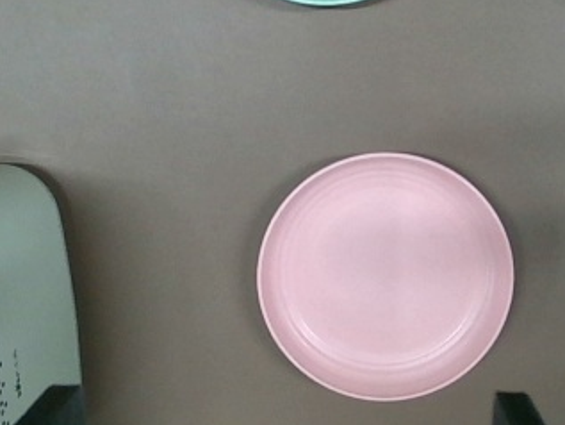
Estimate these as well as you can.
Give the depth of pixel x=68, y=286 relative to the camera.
About 21.7 inches.

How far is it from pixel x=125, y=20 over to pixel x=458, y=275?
About 12.9 inches.

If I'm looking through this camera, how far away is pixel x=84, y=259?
About 22.6 inches.

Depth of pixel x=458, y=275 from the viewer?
About 21.5 inches.

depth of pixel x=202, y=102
About 21.3 inches.

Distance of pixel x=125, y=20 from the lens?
About 21.0 inches.

